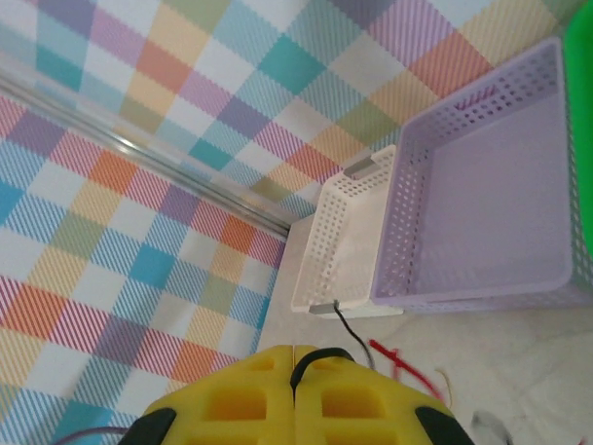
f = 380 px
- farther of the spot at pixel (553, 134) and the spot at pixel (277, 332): The spot at pixel (277, 332).
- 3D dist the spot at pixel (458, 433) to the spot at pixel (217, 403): 4 cm.
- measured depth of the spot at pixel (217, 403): 7 cm.
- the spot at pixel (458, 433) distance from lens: 6 cm.
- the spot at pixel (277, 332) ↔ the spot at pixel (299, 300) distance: 19 cm.
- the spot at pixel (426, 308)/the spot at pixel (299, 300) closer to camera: The spot at pixel (426, 308).
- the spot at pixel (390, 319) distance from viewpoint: 61 cm.
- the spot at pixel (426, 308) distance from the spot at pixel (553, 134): 28 cm.
